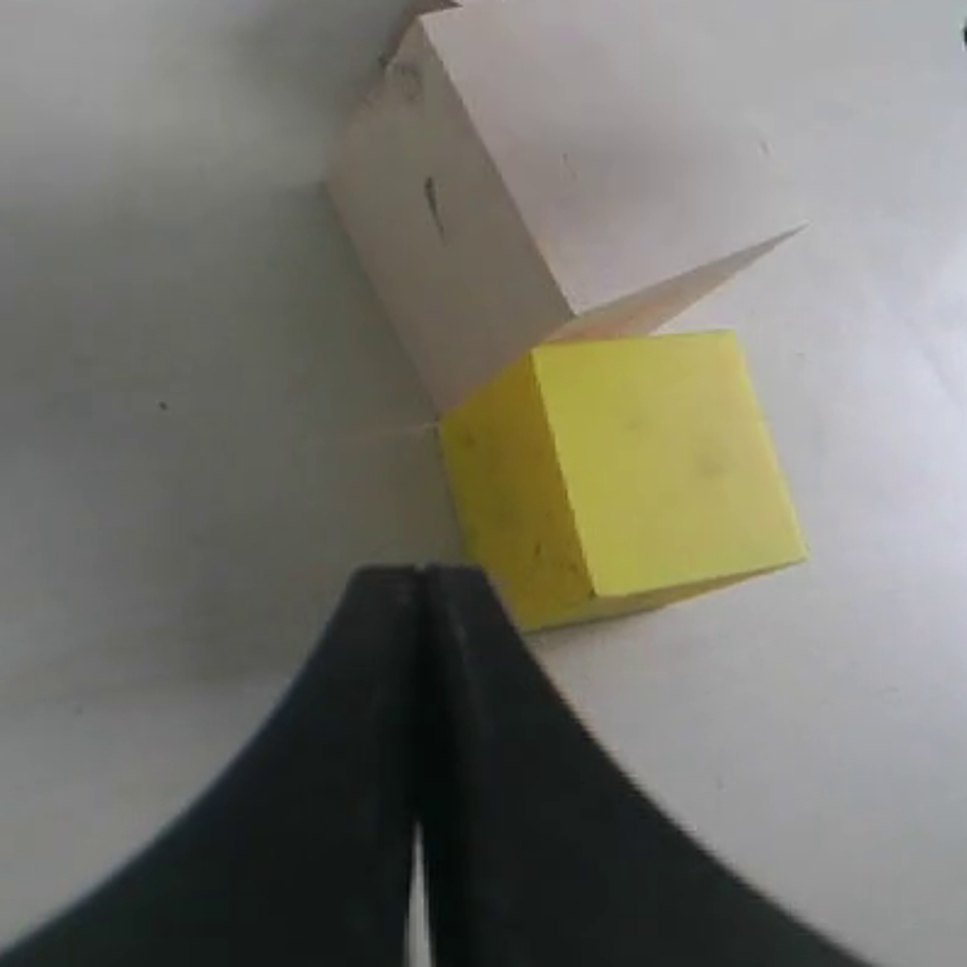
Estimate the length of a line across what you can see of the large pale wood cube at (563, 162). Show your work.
Actual span ≈ 10.9 cm
Edges: (359, 249), (736, 90)
Span in the image = sqrt((736 - 359)^2 + (249 - 90)^2) = 409 px
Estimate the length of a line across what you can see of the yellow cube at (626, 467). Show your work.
Actual span ≈ 8.2 cm
Edges: (458, 516), (765, 428)
Span in the image = sqrt((765 - 458)^2 + (516 - 428)^2) = 319 px
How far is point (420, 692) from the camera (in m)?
0.096
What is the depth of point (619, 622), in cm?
33.1
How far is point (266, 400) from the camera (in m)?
0.318
